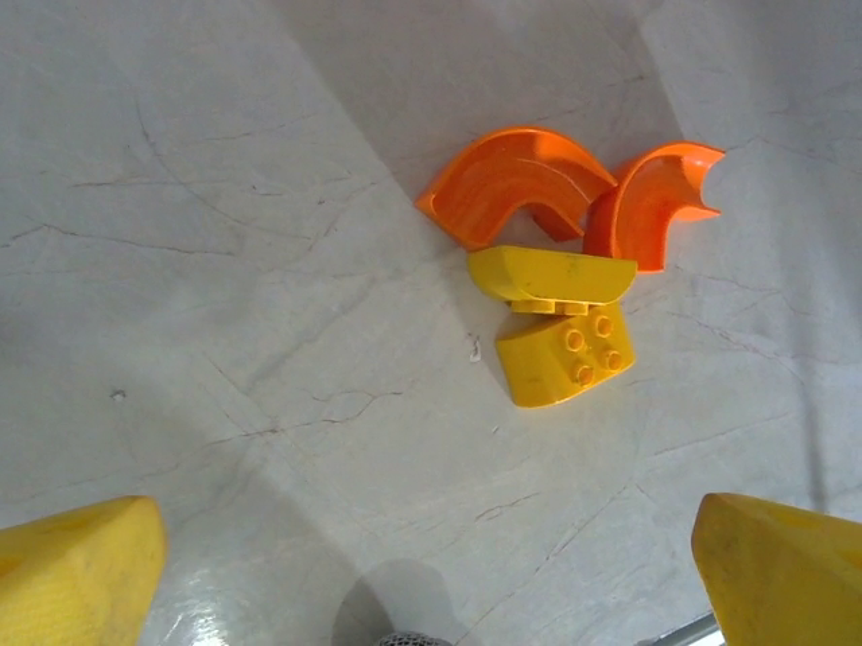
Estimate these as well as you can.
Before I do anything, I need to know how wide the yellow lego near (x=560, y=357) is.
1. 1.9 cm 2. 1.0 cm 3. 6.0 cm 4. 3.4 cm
4
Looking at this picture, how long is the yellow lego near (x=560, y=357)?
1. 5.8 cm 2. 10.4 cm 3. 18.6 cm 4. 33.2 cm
1
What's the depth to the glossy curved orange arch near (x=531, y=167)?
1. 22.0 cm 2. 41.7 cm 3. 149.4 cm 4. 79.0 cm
1
